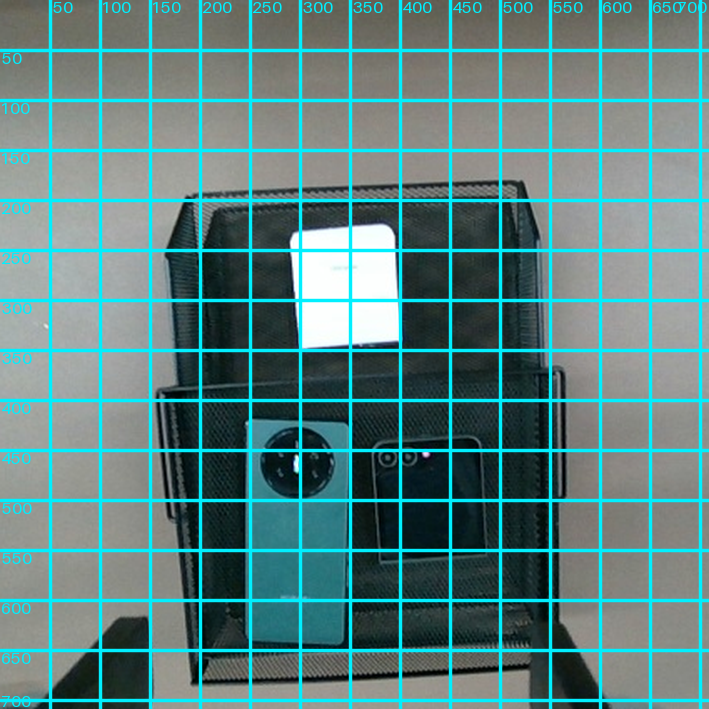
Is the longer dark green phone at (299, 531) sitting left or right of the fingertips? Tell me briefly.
That's left.
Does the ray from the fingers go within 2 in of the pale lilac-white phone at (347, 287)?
no
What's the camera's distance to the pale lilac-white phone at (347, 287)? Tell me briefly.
21.1 in, roughly.
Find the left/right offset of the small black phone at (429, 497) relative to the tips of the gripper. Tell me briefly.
About 1.6 in to the right, I think.
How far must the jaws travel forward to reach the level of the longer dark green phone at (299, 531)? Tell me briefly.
That'd be 10.3 in.
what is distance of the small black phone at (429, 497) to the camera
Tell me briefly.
About 16.7 in.
